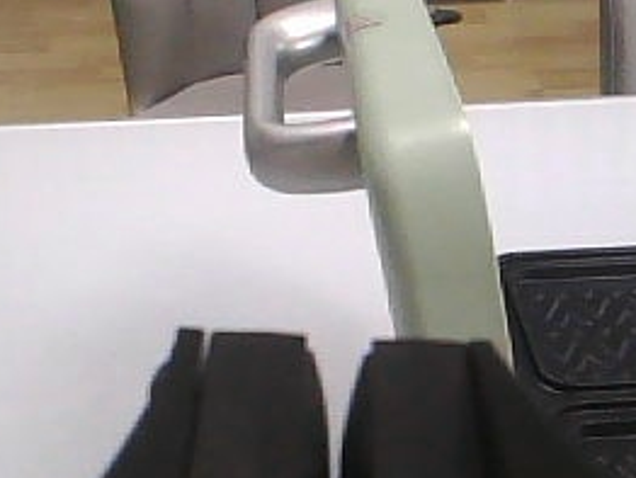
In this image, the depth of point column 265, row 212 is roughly thirty-one inches.
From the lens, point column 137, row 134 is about thirty-six inches away.
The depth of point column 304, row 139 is fifteen inches.
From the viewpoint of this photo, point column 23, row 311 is twenty-eight inches away.
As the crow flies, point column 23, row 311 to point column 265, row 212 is seven inches.
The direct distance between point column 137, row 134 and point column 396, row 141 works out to twenty-four inches.
